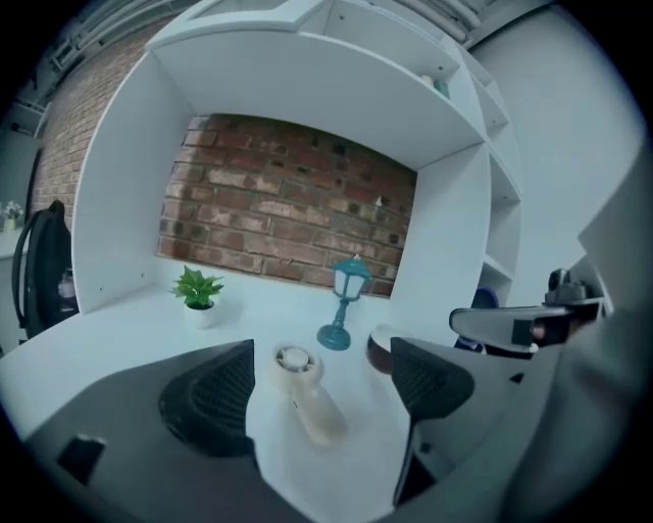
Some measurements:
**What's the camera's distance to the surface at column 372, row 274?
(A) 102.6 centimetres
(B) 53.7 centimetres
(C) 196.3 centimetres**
B

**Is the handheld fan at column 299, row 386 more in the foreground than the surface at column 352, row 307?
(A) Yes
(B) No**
A

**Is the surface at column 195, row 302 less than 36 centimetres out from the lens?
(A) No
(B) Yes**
B

